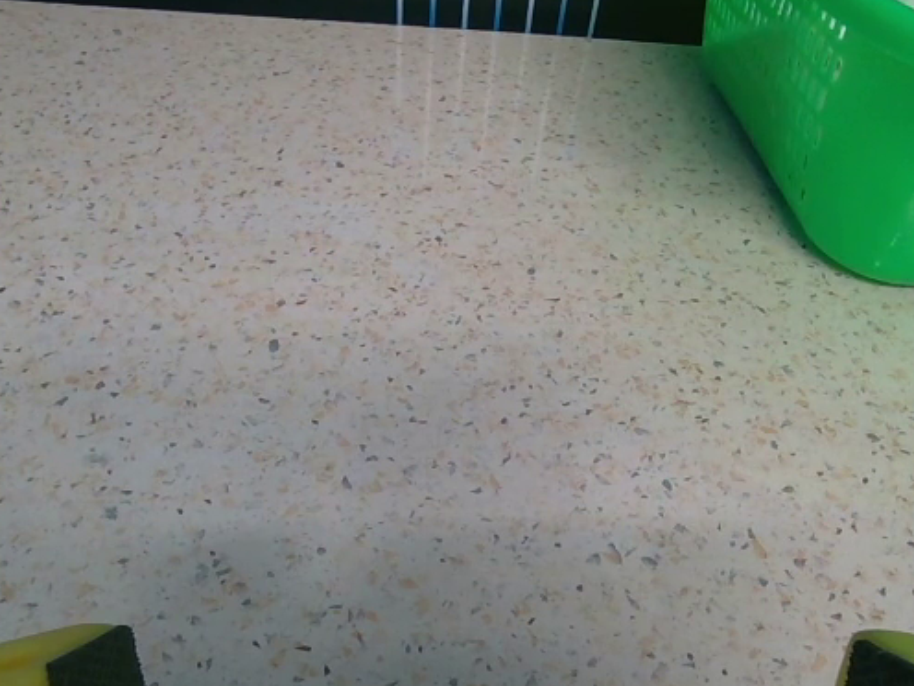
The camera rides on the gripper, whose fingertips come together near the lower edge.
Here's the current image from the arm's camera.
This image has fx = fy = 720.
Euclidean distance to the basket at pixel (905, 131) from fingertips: 0.215 meters
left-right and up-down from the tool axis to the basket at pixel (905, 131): 0.128 meters right, 0.048 meters up
